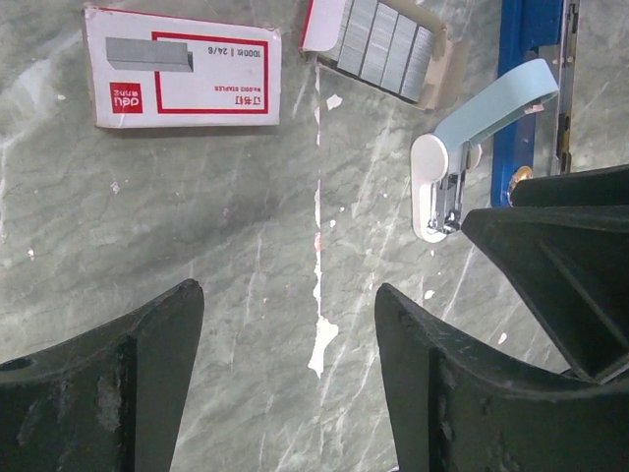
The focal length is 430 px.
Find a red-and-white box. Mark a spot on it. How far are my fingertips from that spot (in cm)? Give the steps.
Where the fingertips would meet: at (287, 288), depth ~ 14.9 cm
Red-and-white box: at (185, 73), depth ~ 15.1 cm
Forward = object depth - fingertip depth = 15.1 - 14.9 = 0.2 cm
Right of the fingertips ~ -3.7 cm
Down from the fingertips ~ -7.7 cm
Distance = sqrt(forward**2 + right**2 + down**2) = sqrt(0.2**2 + (-3.7)**2 + (-7.7)**2) = 8.5 cm
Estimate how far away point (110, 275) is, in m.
0.173
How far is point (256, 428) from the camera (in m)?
0.234
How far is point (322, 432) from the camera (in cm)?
26.2
